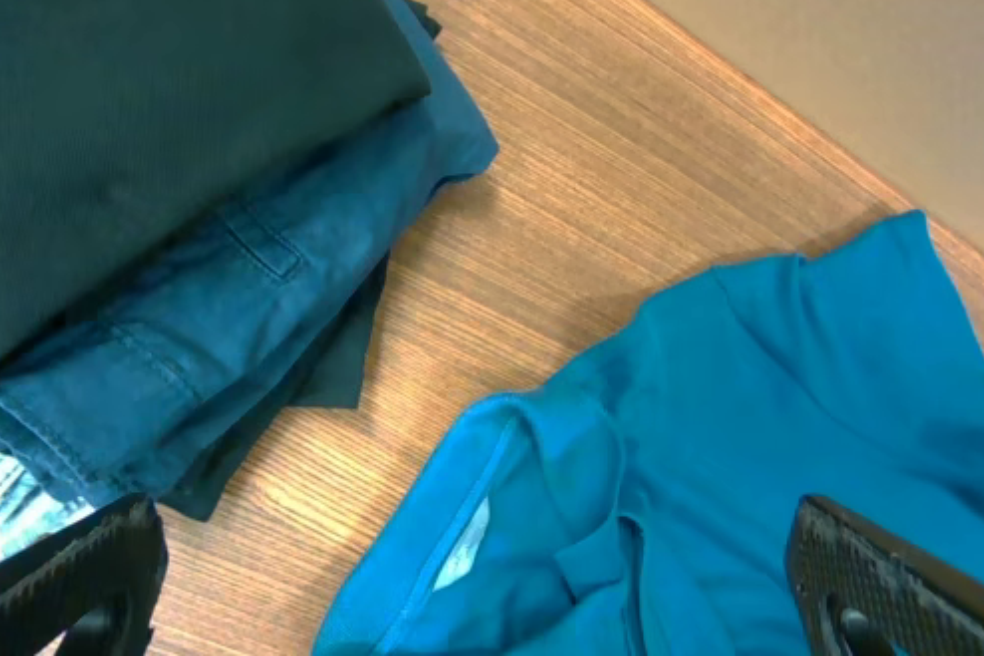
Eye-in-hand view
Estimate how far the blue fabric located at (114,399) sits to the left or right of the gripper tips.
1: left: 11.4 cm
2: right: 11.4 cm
1: left: 11.4 cm
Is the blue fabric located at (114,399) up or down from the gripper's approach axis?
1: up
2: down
2: down
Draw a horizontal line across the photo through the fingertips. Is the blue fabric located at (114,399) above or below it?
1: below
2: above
2: above
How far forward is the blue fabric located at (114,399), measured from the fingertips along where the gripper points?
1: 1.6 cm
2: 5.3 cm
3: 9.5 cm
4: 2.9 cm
3: 9.5 cm
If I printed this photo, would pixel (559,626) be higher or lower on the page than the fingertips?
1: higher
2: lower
2: lower
